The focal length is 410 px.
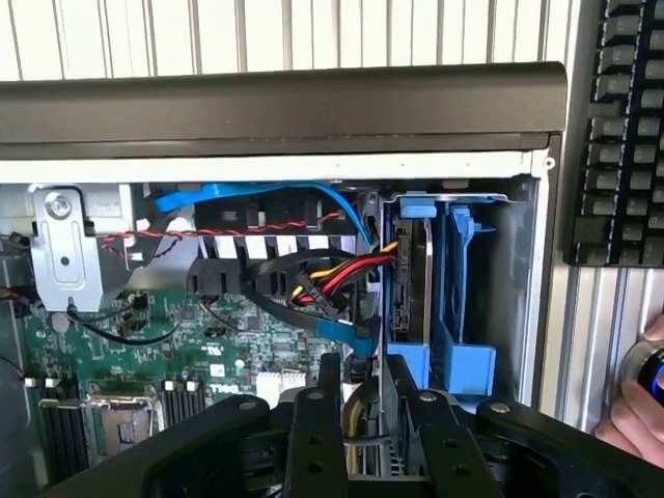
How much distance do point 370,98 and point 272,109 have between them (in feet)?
0.14

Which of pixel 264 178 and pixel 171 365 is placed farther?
pixel 171 365

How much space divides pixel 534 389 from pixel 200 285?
211 millimetres

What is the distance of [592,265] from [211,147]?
300 millimetres

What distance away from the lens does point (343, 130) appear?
17.6 cm

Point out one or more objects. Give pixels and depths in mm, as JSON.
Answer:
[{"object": "disk", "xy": [408, 281], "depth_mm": 205}, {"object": "keyboard", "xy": [624, 126], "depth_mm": 294}]

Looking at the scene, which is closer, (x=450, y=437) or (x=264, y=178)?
(x=450, y=437)

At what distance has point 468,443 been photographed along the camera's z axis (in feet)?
0.27

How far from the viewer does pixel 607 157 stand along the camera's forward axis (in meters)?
0.30

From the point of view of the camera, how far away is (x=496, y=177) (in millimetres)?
177

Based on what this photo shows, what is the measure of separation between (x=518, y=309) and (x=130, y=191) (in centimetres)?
20.2

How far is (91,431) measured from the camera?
397 millimetres

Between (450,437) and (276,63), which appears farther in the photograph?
(276,63)

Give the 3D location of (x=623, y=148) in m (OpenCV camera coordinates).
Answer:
(0.216, -0.078, 0.300)

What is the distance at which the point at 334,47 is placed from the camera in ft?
1.10

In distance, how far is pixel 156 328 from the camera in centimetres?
37.2

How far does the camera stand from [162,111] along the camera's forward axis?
0.599 ft

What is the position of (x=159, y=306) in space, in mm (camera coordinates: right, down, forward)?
(-156, 48, 368)
